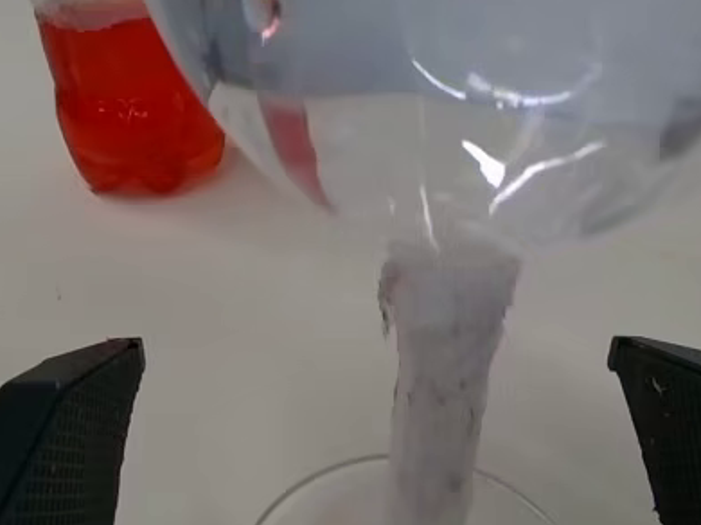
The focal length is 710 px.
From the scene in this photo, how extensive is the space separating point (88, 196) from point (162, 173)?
3.6 centimetres

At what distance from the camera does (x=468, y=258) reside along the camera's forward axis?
0.273ft

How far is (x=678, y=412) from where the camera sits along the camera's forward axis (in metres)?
0.087

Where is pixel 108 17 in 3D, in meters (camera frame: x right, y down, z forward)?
(-0.080, -0.081, 0.230)

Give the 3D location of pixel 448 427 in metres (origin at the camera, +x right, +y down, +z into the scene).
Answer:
(0.013, 0.022, 0.095)

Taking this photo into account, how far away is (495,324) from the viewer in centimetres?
8.8

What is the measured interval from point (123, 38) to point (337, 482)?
0.540 feet

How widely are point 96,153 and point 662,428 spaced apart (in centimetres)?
21.7

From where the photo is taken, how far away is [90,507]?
0.247 feet

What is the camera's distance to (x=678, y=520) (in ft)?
0.280

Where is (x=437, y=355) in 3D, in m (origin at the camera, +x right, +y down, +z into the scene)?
(0.011, 0.011, 0.087)

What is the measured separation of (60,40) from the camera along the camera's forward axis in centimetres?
23.6

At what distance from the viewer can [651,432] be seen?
9.3 centimetres

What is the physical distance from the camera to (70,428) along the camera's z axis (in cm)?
7.1

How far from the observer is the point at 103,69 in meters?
0.238

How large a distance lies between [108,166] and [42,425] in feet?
0.669
